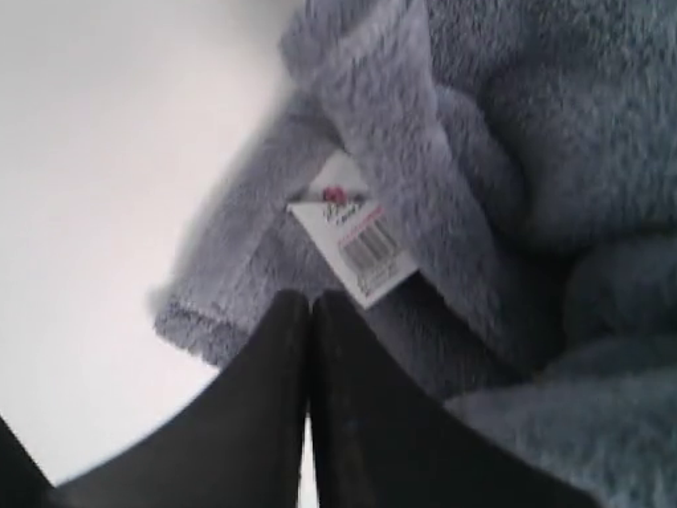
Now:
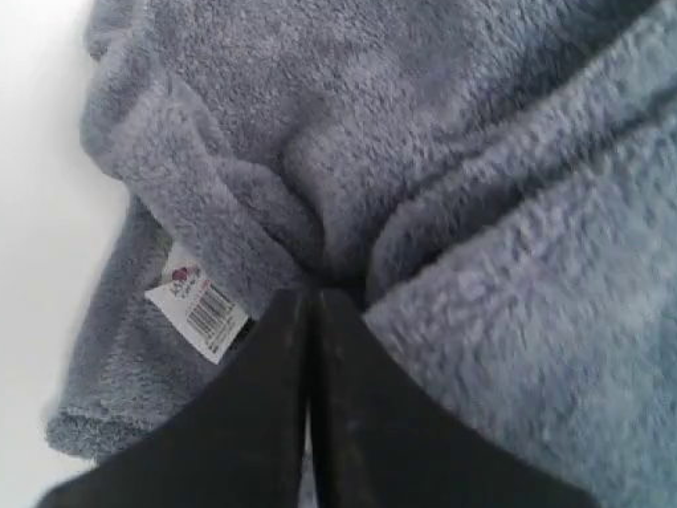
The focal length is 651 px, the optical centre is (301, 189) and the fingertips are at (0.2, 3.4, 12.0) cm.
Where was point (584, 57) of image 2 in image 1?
out of view
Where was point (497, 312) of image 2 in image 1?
out of view
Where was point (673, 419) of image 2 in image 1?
out of view
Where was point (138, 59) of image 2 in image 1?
out of view
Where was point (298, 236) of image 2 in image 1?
[498, 195]
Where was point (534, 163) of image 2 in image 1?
out of view
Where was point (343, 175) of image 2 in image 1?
[623, 165]
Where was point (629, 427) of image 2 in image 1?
out of view
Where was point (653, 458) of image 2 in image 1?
out of view
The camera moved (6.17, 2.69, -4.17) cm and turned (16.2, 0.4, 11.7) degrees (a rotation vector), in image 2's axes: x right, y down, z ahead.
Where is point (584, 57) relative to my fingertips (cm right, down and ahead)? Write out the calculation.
Same point in image 1: out of view, so can't triangulate
Depth by eye ≈ 15.7 cm
Right of the camera = (x − centre x) × depth ÷ focal length = (584 − 301) × 15.7 ÷ 651 = 6.8 cm
Down from the camera = (y − centre y) × depth ÷ focal length = (57 − 189) × 15.7 ÷ 651 = -3.2 cm
Offset = (right, down, depth) − fingertips = (6.8, -3.2, 15.7) − (0.2, 3.4, 12.0) = (6.6, -6.6, 3.7) cm
Between the fingers? no
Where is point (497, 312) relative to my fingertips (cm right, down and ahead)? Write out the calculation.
Same point in image 1: out of view, so can't triangulate
Depth by eye ≈ 12.3 cm
Right of the camera = (x − centre x) × depth ÷ focal length = (497 − 301) × 12.3 ÷ 651 = 3.7 cm
Down from the camera = (y − centre y) × depth ÷ focal length = (312 − 189) × 12.3 ÷ 651 = 2.3 cm
Offset = (right, down, depth) − fingertips = (3.7, 2.3, 12.3) − (0.2, 3.4, 12.0) = (3.5, -1.1, 0.3) cm
Between the fingers? maybe
